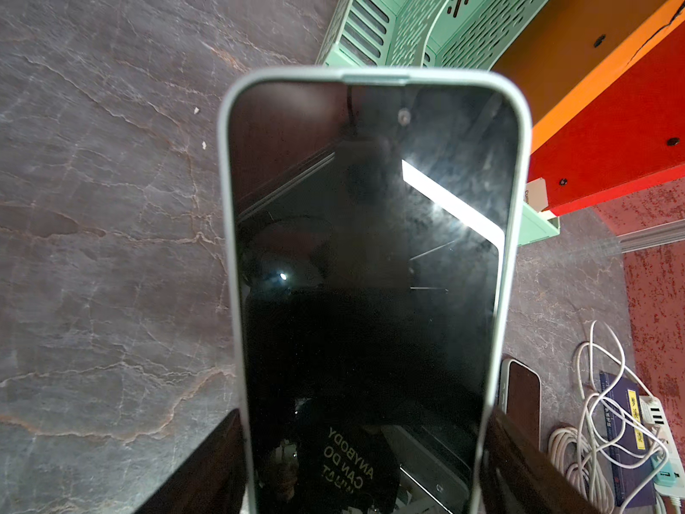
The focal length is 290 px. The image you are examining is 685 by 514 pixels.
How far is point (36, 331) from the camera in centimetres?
17.8

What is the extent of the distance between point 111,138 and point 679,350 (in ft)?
3.28

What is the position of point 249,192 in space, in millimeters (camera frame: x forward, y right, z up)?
(73, -23, 15)

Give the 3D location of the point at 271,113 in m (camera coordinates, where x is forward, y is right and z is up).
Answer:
(0.069, -0.017, 0.032)

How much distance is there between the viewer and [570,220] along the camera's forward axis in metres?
0.57

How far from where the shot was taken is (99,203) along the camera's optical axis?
20.5 cm

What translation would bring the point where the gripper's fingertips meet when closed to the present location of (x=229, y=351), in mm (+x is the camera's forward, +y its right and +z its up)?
(124, -89, -16)

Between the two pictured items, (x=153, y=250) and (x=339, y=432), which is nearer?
(x=339, y=432)

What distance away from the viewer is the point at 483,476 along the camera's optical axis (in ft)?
0.28

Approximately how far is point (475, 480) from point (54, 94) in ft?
1.02

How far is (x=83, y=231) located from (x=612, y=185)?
44.3cm

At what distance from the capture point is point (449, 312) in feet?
0.25

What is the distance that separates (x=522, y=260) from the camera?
44.7 cm

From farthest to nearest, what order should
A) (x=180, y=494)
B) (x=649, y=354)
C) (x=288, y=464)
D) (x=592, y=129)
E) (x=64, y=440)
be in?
(x=649, y=354) → (x=592, y=129) → (x=64, y=440) → (x=288, y=464) → (x=180, y=494)

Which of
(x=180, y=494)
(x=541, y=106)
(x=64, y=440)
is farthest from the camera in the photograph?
(x=541, y=106)

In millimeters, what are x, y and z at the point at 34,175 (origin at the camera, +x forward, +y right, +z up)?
(193, -191, 48)

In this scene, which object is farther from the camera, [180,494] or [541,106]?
[541,106]

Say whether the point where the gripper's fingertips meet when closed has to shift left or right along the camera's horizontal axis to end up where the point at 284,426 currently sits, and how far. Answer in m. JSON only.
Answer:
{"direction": "left", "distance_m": 0.023}

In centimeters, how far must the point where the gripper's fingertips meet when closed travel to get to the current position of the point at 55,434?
18.7

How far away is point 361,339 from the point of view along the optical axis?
0.256ft

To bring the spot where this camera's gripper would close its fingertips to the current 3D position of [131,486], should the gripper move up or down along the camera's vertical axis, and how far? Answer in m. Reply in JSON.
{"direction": "down", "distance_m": 0.077}

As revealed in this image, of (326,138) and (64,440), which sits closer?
(326,138)

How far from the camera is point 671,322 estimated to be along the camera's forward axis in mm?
601

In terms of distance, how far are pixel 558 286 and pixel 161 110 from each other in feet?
1.99

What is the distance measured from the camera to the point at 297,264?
0.08 metres

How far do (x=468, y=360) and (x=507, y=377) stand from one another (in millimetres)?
349

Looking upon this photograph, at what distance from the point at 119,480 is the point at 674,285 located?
1016mm
